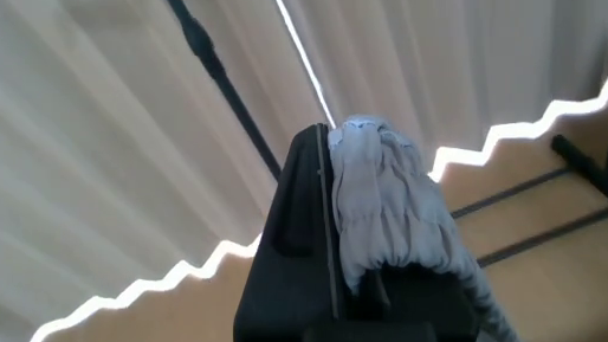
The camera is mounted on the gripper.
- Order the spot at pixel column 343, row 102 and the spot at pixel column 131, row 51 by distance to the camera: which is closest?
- the spot at pixel column 131, row 51
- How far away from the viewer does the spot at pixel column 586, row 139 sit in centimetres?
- 108.6 centimetres
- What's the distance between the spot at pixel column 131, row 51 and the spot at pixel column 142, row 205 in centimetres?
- 46.6 centimetres
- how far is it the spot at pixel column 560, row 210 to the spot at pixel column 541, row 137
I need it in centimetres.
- 25.2 centimetres
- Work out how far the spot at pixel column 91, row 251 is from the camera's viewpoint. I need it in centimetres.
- 119.1 centimetres
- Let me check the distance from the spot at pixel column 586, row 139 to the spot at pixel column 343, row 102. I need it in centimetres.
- 69.9 centimetres
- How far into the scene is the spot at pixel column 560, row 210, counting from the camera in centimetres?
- 100.5 centimetres
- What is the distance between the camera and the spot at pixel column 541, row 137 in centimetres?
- 115.3 centimetres
